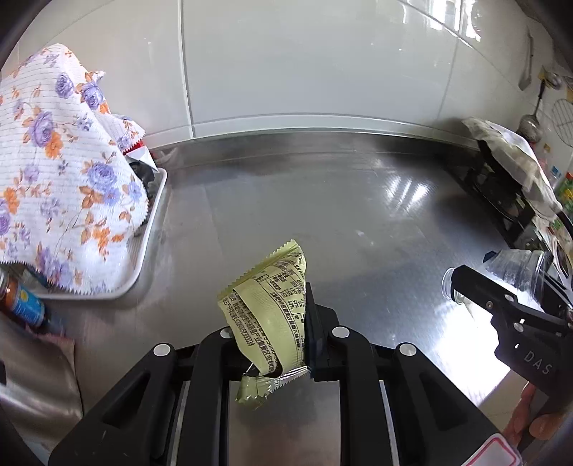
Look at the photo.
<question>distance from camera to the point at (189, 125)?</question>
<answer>33.4 cm.</answer>
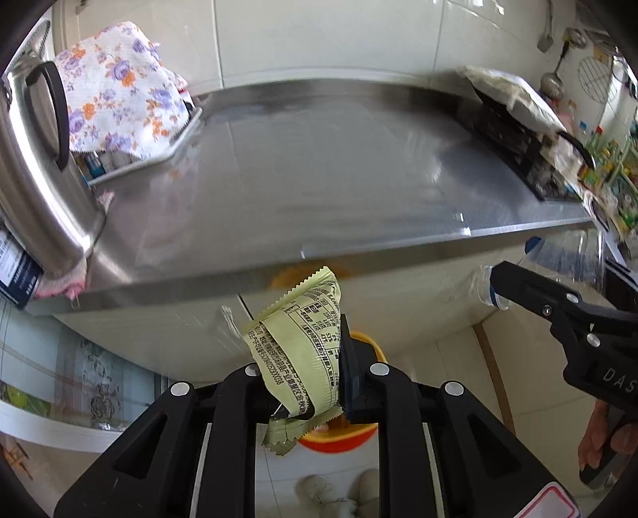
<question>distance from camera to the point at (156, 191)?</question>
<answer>29.8 cm.</answer>
